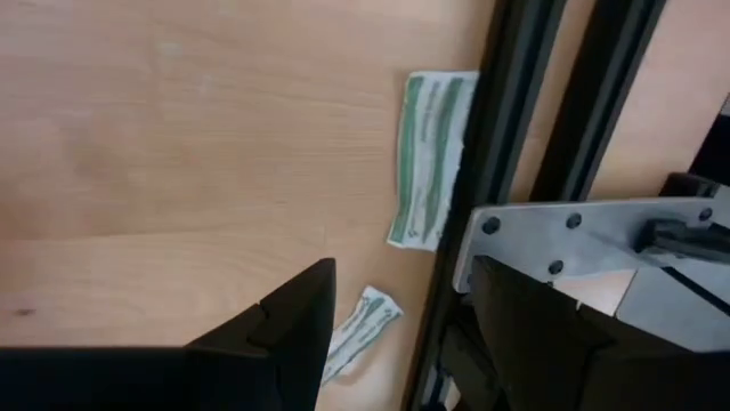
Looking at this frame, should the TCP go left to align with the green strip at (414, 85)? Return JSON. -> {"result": false}
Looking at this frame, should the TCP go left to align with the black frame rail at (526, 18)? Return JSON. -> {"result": false}
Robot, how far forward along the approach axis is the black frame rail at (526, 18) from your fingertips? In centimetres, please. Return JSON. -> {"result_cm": 7.2}
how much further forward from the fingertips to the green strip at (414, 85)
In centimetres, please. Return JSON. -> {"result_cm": 7.3}
